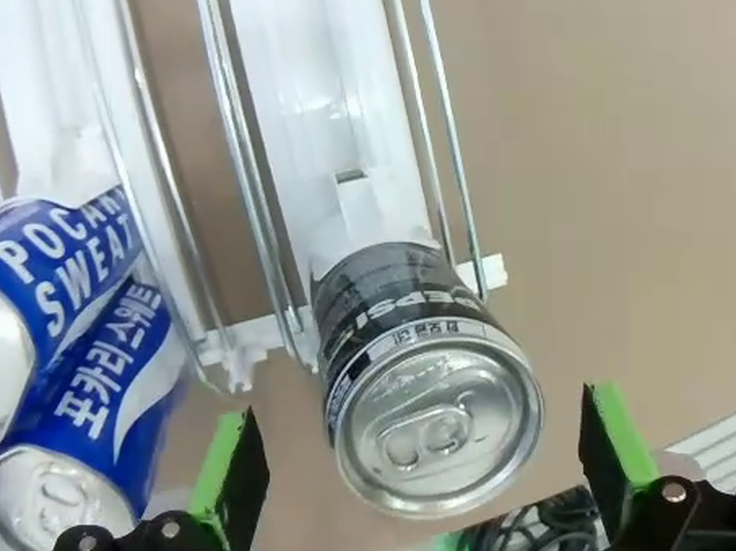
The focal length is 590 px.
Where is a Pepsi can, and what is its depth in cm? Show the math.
Location: (419, 374)
Endpoints: (324, 416), (513, 340)
Size in the image = √((513 − 324)² + (416 − 340)²) = 204 px
True size ≈ 5.0 cm
Distance from the camera = focal length × true size / size in the image = 590 × 5.0 / 204 = 14.5 cm
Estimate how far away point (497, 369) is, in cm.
13.9
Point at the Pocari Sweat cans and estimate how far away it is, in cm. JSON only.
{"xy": [30, 301], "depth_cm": 12.6}
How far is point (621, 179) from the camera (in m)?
0.295
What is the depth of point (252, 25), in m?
0.235
